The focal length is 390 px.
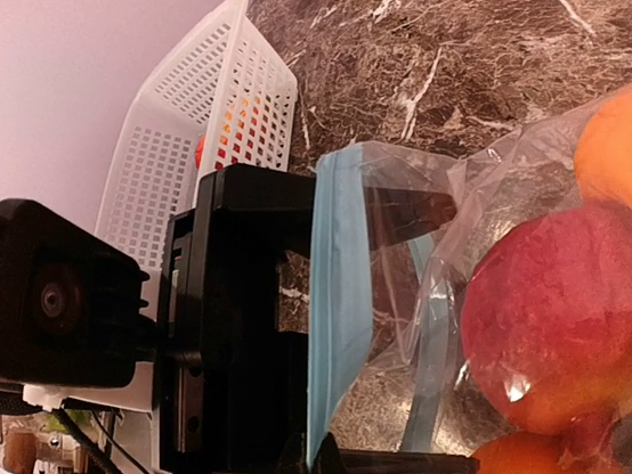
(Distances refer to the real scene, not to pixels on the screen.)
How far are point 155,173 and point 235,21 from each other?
0.781 feet

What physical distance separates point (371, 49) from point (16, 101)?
0.579 m

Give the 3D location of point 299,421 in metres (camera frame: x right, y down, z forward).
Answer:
(-0.006, 0.074, 0.145)

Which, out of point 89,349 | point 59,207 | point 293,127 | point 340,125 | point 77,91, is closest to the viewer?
point 89,349

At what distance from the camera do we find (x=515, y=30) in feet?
0.618

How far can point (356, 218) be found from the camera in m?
0.105

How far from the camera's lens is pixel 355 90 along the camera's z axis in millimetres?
300

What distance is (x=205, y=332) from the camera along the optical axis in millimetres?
117

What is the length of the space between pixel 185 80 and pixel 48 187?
1.170ft

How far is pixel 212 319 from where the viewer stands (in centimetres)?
12.1

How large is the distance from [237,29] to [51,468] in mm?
3768

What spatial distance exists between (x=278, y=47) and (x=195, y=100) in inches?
4.80

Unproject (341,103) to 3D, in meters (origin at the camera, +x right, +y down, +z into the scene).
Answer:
(0.021, -0.111, 0.312)

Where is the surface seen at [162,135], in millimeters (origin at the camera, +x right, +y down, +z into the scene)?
(-198, -133, 469)

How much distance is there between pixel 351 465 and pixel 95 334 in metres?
0.074

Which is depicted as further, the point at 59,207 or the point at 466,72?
the point at 59,207

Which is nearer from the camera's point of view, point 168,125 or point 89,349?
point 89,349

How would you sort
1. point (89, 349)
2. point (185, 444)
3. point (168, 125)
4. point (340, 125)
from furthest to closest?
point (168, 125) → point (340, 125) → point (185, 444) → point (89, 349)

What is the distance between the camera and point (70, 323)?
0.071m

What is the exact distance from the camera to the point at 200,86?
41.3cm

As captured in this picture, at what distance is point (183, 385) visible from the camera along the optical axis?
0.120 m

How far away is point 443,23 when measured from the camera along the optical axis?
0.774 ft
